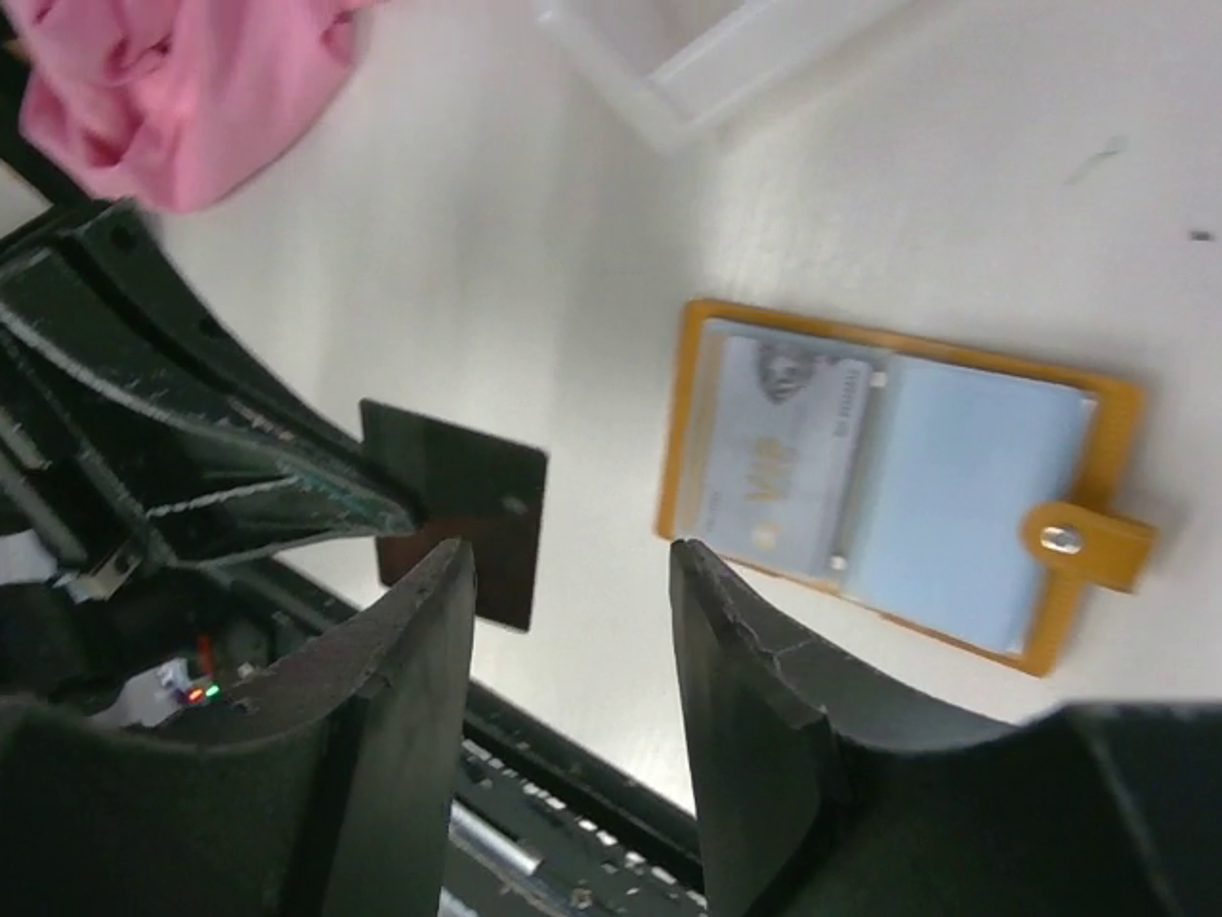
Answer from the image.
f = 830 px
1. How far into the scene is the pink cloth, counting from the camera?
about 17.8 in
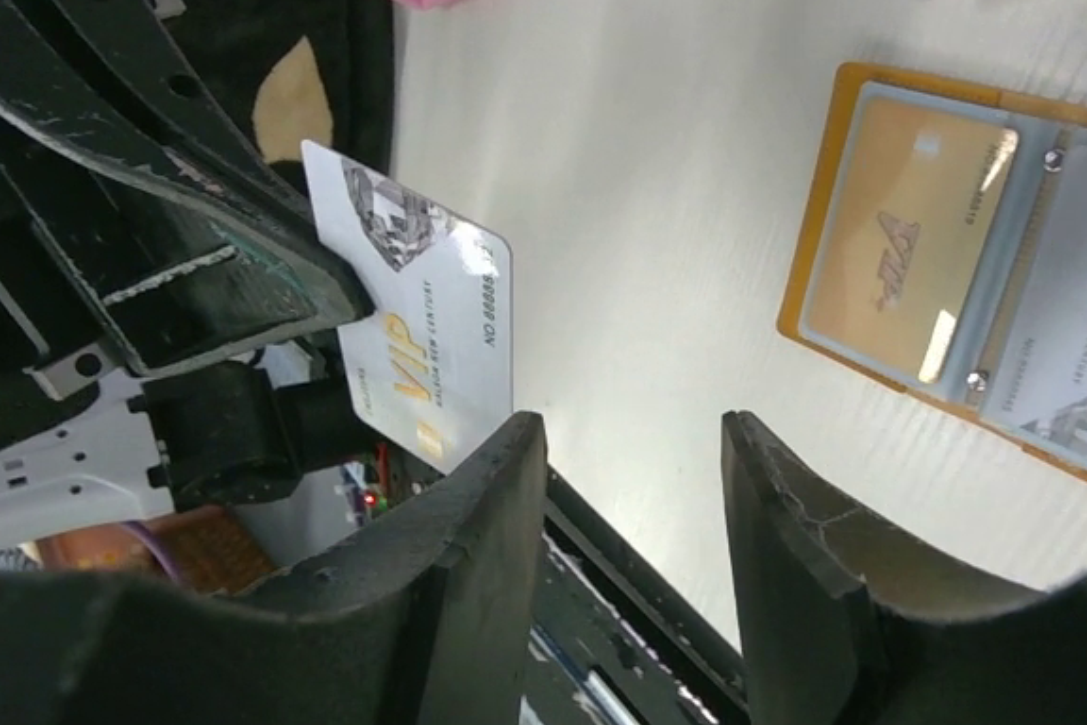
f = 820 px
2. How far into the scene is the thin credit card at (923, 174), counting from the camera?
about 10.5 in
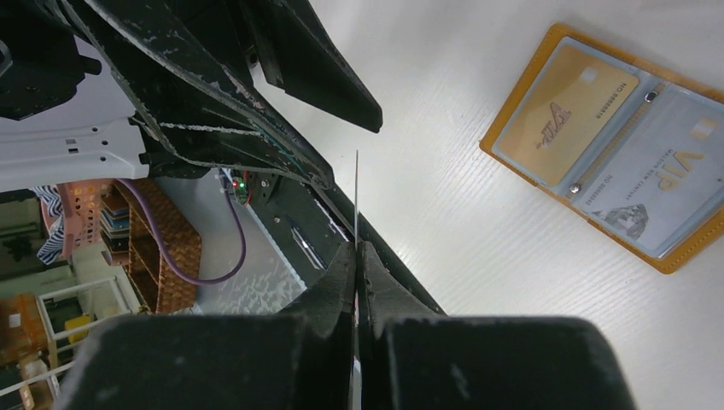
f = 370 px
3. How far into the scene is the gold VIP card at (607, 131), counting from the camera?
about 9.7 in
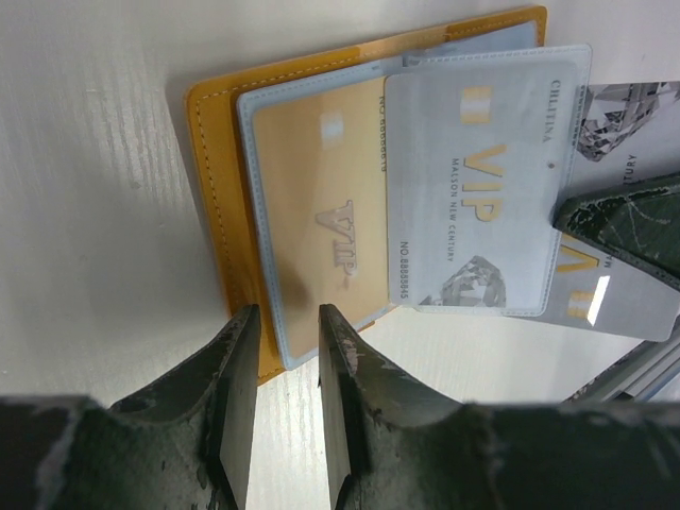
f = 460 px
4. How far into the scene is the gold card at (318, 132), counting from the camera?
about 5.3 in
